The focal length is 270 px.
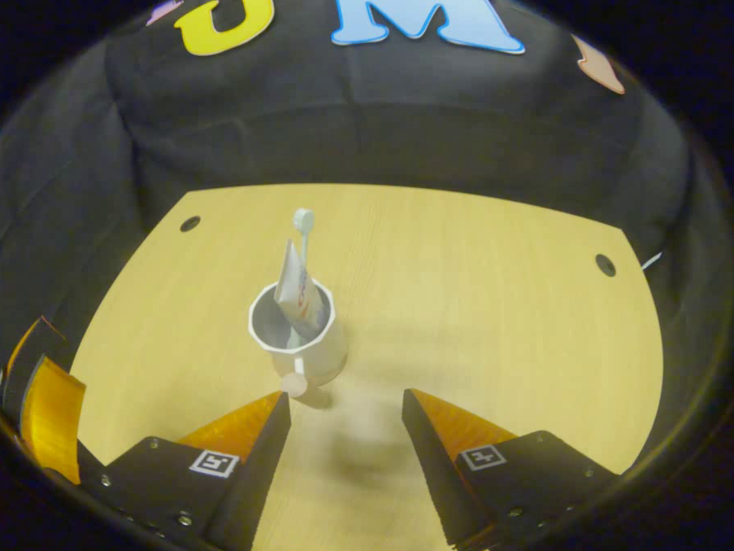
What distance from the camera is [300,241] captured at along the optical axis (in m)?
0.42

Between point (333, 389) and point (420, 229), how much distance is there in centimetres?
29.6

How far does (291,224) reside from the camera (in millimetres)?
449

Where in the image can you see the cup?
[308,351]

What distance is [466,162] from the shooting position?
1.468 feet

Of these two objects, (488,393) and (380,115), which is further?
(380,115)

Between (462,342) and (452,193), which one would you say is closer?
(462,342)

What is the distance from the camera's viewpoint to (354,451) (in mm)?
224

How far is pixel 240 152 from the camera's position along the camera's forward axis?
0.54 meters

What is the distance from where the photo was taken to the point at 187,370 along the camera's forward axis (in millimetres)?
286

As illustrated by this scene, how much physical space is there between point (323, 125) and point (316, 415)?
57.7cm

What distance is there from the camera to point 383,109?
40.3 centimetres

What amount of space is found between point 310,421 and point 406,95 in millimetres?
590

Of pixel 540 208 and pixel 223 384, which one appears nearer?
pixel 223 384

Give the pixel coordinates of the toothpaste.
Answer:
[297, 291]

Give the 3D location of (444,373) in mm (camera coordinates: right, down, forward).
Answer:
(90, 125, 271)

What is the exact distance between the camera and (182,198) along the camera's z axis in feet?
1.91

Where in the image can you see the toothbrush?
(303, 230)

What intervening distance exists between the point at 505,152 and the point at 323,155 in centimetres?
38.6

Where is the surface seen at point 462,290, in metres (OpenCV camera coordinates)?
(0.129, 0.021, 0.335)
